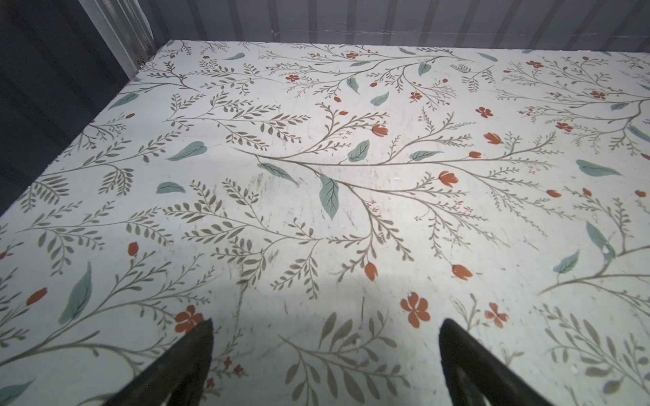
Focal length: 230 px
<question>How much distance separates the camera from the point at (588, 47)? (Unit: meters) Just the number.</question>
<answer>0.354</answer>
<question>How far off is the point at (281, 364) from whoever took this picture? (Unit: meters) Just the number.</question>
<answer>0.116</answer>
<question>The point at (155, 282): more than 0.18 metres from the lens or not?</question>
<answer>Nope.</answer>
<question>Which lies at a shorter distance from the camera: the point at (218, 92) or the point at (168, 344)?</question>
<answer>point at (168, 344)</answer>
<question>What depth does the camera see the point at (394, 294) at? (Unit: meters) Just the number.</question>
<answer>0.136</answer>
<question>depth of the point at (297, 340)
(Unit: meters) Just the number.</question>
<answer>0.122</answer>
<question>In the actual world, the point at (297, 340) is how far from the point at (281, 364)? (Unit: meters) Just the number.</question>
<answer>0.012</answer>
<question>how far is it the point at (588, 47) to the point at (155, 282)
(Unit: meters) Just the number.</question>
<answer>0.620</answer>
